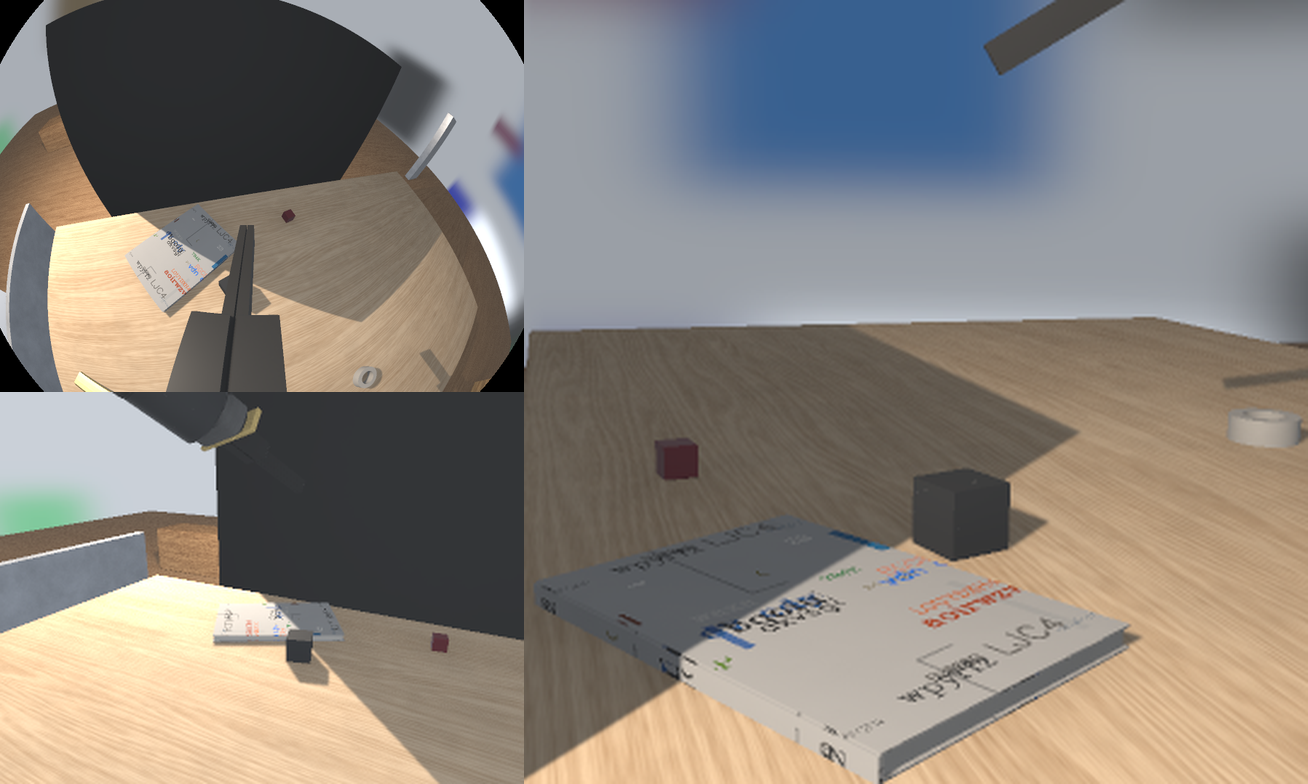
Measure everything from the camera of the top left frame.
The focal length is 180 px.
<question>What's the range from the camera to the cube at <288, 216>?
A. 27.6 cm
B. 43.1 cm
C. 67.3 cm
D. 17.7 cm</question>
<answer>B. 43.1 cm</answer>
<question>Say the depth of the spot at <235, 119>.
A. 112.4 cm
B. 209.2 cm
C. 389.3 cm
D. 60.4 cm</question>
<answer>D. 60.4 cm</answer>
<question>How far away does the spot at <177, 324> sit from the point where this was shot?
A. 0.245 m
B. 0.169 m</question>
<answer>A. 0.245 m</answer>
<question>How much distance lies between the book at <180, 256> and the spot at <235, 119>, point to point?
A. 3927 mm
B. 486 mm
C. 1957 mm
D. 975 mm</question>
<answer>B. 486 mm</answer>
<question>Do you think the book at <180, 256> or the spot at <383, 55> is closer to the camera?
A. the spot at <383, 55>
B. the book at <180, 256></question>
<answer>B. the book at <180, 256></answer>
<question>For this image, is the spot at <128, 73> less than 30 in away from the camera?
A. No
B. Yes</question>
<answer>B. Yes</answer>
